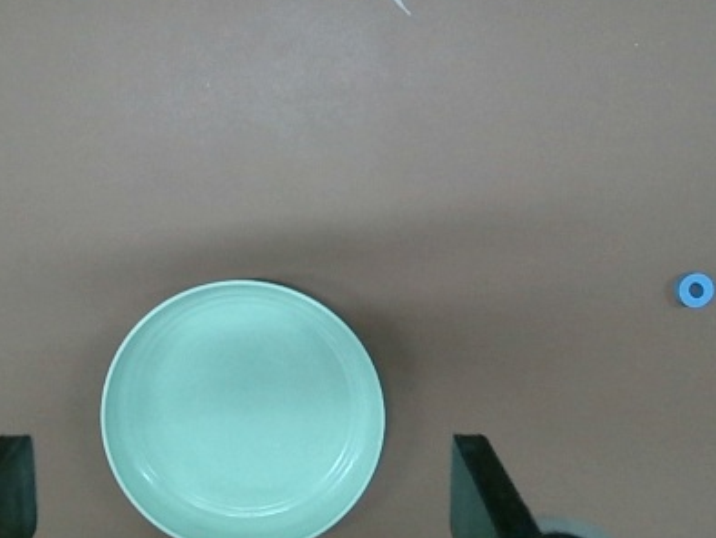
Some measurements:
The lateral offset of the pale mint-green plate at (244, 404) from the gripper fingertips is 2.3 centimeters left.
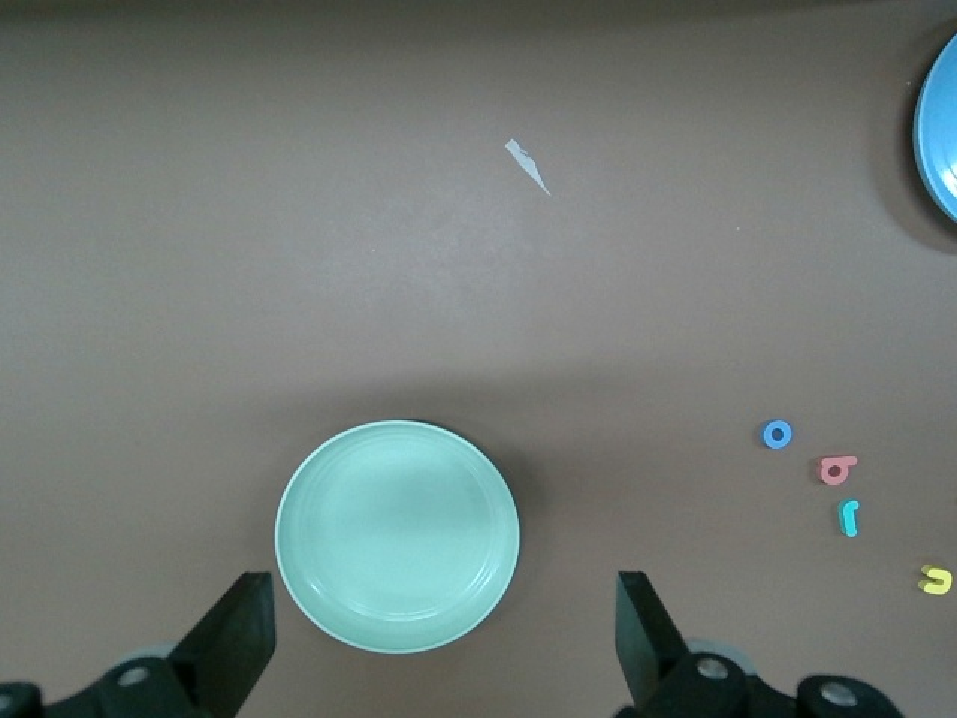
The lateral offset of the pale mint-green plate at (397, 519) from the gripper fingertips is 6.3 centimeters left.
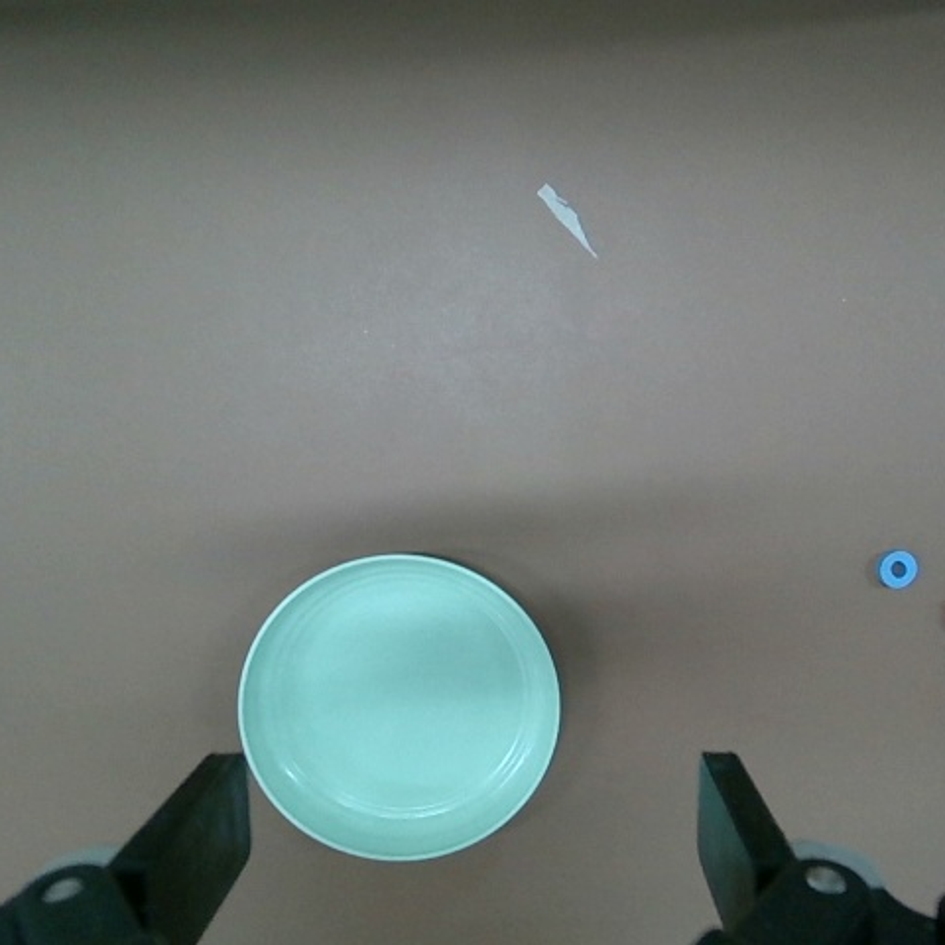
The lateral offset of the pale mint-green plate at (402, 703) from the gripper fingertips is 6.9 centimeters left.
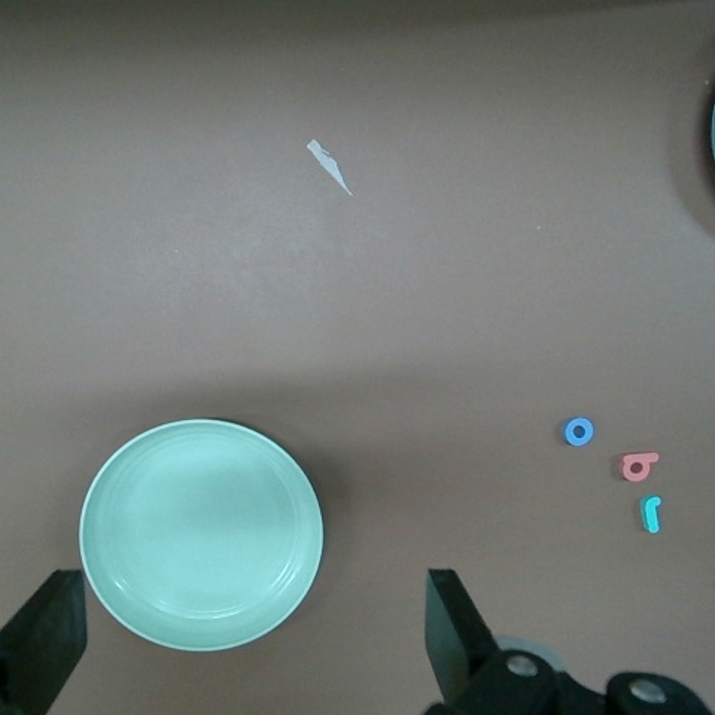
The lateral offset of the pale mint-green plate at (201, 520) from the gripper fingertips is 6.9 centimeters left.
